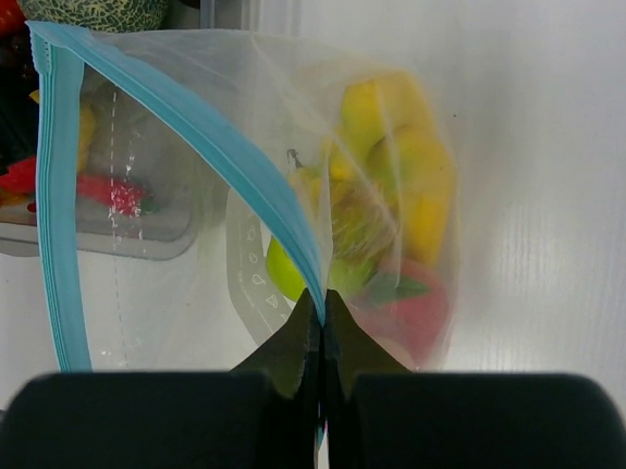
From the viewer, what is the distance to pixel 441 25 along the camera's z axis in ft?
1.07

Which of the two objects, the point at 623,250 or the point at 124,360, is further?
the point at 124,360

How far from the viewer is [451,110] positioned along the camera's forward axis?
0.33 metres

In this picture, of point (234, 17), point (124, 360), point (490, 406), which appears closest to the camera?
point (490, 406)

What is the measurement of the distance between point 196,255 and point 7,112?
0.19 meters

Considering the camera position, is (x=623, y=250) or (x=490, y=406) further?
(x=623, y=250)

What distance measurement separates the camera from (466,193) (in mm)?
326

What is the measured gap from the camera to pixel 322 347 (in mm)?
95

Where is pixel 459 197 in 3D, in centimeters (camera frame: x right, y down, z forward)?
(11.4, -2.9, 32.8)

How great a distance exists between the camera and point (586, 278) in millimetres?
297

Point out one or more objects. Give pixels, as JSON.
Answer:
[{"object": "crinkly zip-top bag", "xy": [170, 229]}, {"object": "blue-teal zipper", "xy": [224, 163]}]

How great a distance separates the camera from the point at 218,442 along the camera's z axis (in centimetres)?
3.0

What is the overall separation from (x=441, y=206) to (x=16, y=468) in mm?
321

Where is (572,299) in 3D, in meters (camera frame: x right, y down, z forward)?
(0.188, 0.047, 0.301)

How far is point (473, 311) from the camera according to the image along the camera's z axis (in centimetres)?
32.8

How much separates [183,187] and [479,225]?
26.1 centimetres

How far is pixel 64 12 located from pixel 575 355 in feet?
1.51

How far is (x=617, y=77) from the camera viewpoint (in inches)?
11.18
